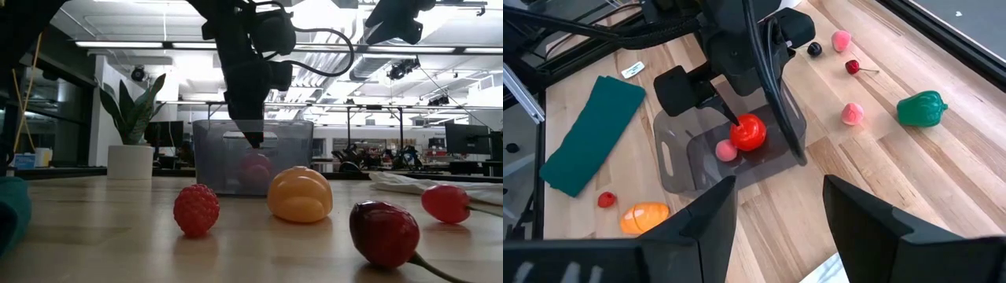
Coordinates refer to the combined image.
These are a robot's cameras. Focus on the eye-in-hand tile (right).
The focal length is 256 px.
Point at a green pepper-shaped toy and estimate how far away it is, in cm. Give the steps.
Pixel: (921, 108)
Edges: (922, 91), (922, 126)
Apparent size = 126 − 91 = 35 px
Actual size ≈ 4.7 cm
Distance from the camera = focal length × actual size / apparent size = 256 × 4.7 / 35 = 34.4 cm
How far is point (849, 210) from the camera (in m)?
0.080
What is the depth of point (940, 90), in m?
0.377
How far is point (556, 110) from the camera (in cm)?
57.3
